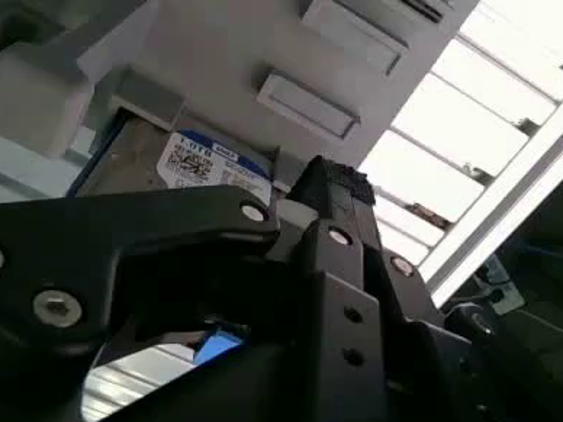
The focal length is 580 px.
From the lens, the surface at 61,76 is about 185 millimetres away.
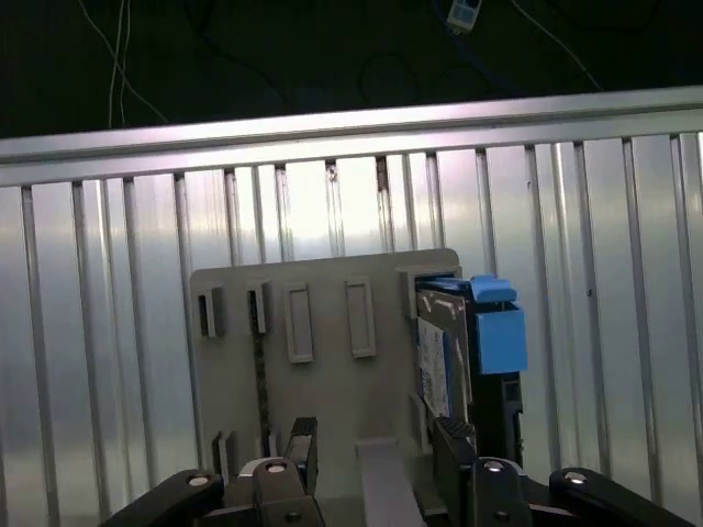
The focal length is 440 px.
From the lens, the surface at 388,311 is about 331 millimetres away.
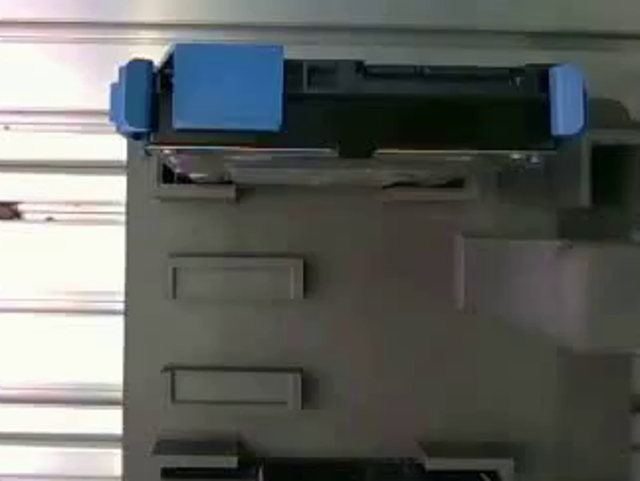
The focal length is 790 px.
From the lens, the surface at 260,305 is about 333 millimetres away.
